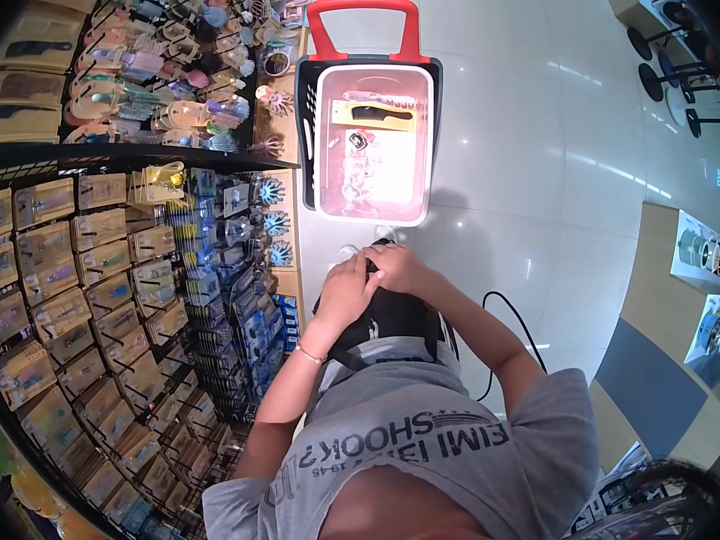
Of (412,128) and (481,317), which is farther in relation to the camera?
(412,128)

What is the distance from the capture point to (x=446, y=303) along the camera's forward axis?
0.383 meters

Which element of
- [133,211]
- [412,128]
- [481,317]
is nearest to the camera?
[481,317]

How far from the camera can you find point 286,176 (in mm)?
1228

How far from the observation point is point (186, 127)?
1.777ft

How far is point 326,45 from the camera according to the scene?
19.55 inches

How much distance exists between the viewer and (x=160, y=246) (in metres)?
0.608

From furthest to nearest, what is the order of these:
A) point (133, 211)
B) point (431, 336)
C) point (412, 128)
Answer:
point (412, 128), point (133, 211), point (431, 336)

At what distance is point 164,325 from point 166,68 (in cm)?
73.6

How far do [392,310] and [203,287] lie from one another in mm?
599

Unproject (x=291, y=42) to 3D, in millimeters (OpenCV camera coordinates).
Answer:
(-314, -1061, 933)

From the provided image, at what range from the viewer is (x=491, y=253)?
1183mm

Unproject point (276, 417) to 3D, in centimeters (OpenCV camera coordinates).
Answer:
(-12.6, 22.4, 36.3)

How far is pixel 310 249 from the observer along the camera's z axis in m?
1.386

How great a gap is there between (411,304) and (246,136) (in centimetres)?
115.1

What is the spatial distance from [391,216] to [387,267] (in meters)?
0.517

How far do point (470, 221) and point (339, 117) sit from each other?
0.764 metres

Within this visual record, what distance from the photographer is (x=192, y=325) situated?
81.4 cm

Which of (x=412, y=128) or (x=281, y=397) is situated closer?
(x=281, y=397)

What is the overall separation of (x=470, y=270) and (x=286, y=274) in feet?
2.964

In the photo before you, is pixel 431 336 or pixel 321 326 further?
pixel 431 336

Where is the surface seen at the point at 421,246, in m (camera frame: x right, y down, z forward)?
(0.299, -0.115, 1.313)

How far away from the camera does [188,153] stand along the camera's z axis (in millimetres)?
612
